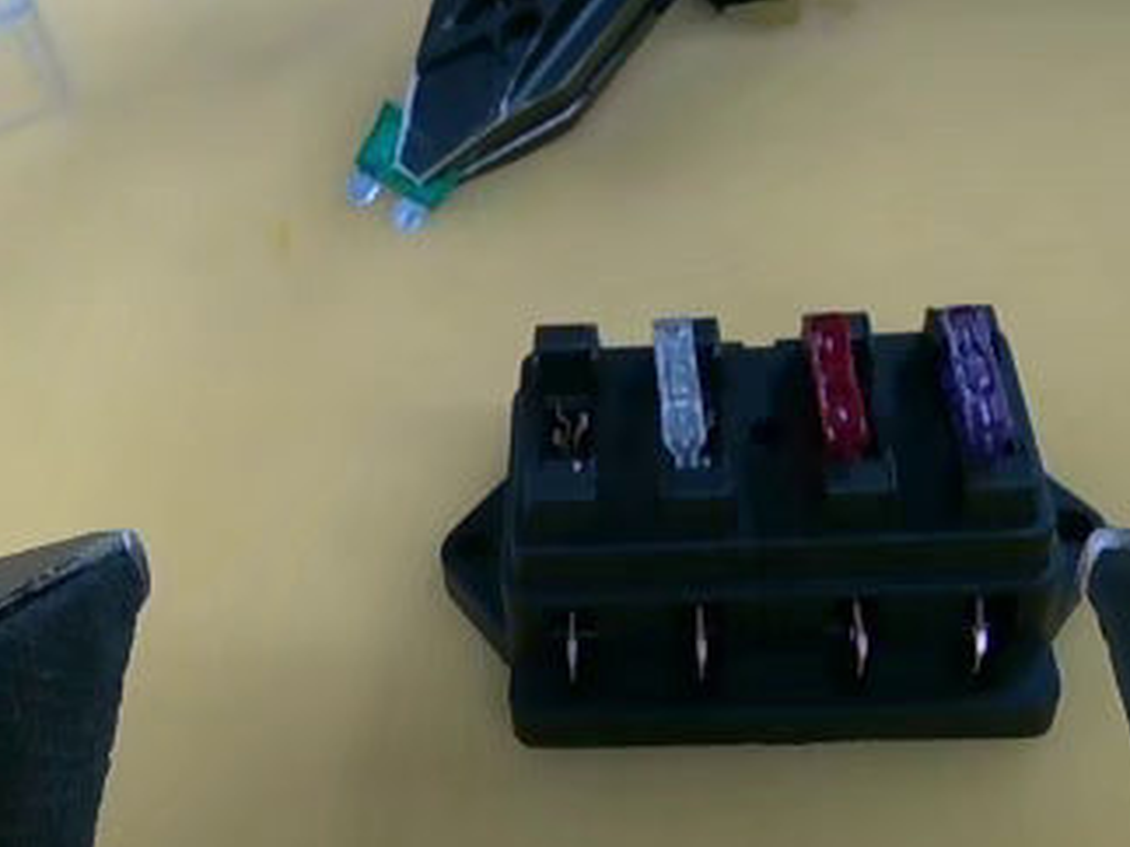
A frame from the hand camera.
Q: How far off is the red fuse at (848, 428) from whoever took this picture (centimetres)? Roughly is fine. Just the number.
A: 15
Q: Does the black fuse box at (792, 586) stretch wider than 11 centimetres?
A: no
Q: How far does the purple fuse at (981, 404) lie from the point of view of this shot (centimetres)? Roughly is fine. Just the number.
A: 15
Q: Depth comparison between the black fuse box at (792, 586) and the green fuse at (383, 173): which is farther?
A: green fuse
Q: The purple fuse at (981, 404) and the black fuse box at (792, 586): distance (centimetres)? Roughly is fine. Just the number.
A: 3
